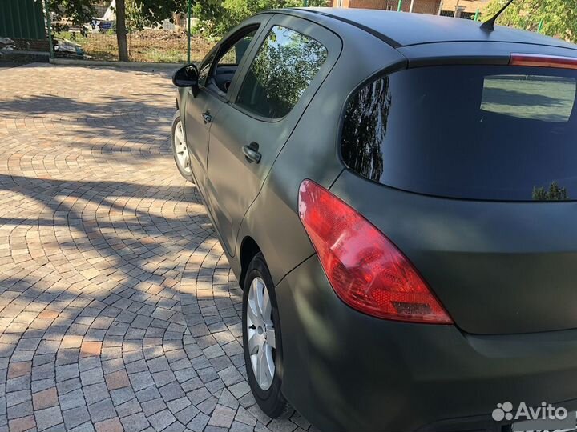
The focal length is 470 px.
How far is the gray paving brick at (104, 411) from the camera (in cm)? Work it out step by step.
Edge pixels: (90, 414), (113, 407)
Physical size ≈ 12.4 cm
Size in pixels = sqrt((113 - 90)^2 + (414 - 407)^2) = 24 px
Distance = focal length * physical size / size in pixels = 470 * 12.4 / 24 = 242.8 cm
